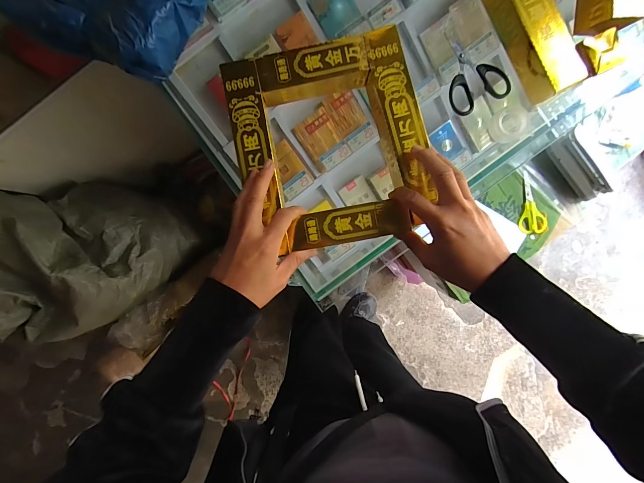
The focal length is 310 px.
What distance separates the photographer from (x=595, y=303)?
1251 millimetres

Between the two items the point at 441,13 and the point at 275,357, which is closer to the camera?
the point at 441,13

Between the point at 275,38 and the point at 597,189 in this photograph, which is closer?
the point at 275,38

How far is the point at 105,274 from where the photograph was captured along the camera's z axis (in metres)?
0.800

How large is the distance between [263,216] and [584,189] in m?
0.622

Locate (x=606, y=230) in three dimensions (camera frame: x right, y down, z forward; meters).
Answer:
(1.119, -0.043, 1.224)

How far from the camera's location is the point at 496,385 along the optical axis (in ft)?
4.043

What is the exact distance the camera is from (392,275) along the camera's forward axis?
1253 millimetres

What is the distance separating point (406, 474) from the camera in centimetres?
30.3

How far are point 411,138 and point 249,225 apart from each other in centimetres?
21.1

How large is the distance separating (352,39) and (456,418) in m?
0.473

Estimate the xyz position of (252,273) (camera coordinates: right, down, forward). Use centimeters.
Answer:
(-7.1, 3.3, 31.9)

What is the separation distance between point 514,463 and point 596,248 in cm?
138.7

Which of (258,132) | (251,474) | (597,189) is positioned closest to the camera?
(258,132)

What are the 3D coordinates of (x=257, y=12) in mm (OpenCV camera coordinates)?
(-96, -344, 467)

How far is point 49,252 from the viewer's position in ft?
2.420

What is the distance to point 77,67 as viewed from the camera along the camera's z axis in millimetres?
585

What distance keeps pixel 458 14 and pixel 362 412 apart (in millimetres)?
647

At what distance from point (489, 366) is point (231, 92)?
134.2 centimetres

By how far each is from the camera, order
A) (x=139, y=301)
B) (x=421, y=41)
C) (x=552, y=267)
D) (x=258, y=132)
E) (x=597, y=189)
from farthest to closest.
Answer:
(x=552, y=267) → (x=139, y=301) → (x=597, y=189) → (x=421, y=41) → (x=258, y=132)

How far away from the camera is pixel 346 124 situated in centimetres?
54.0

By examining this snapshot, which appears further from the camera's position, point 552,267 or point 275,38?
point 552,267

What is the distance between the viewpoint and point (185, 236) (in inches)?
40.95
